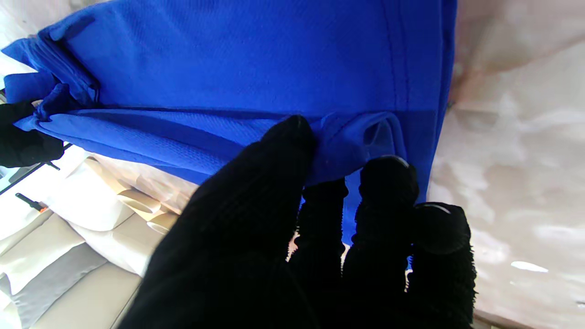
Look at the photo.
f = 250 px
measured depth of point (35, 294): 61 centimetres
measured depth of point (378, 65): 11 centimetres
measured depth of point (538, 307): 18 centimetres
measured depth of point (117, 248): 66 centimetres
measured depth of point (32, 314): 58 centimetres
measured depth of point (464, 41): 9 centimetres
